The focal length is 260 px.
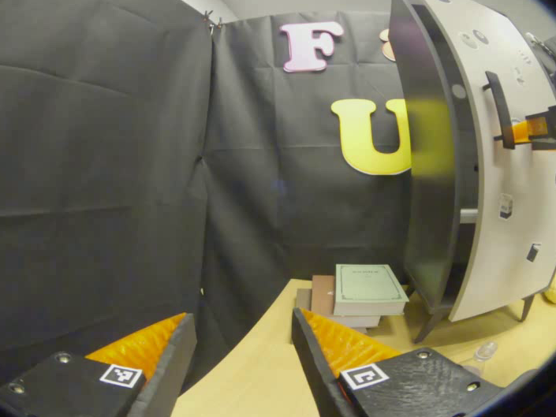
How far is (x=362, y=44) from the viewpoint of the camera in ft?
2.77

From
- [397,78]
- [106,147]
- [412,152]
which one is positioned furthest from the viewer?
[397,78]

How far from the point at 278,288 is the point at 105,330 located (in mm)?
712

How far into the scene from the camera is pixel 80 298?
0.47 meters

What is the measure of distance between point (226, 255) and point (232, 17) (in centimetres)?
266.3

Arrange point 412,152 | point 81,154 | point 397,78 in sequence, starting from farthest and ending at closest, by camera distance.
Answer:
point 397,78, point 412,152, point 81,154

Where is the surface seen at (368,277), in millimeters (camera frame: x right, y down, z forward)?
(269, 232, 681)

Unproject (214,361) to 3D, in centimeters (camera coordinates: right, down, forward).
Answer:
(-28.8, 90.0, 103.8)

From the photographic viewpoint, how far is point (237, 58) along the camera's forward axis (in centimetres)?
96.5

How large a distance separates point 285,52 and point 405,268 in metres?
1.08

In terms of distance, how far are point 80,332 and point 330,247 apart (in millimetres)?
902

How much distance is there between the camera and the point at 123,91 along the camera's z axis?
0.58 metres

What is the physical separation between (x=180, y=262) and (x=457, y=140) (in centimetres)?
92.1

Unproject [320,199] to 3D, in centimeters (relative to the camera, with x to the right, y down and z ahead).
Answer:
(16.1, -3.8, 93.6)

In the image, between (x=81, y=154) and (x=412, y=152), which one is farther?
(x=412, y=152)

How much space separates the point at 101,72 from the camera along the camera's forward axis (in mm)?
480

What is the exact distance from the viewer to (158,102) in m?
0.72

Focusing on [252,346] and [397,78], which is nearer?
[252,346]

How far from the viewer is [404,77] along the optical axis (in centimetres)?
60.2

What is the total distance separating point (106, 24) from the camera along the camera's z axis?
43.4cm

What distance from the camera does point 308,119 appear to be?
3.031ft

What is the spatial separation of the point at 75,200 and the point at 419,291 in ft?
2.90

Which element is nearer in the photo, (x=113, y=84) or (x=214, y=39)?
(x=113, y=84)
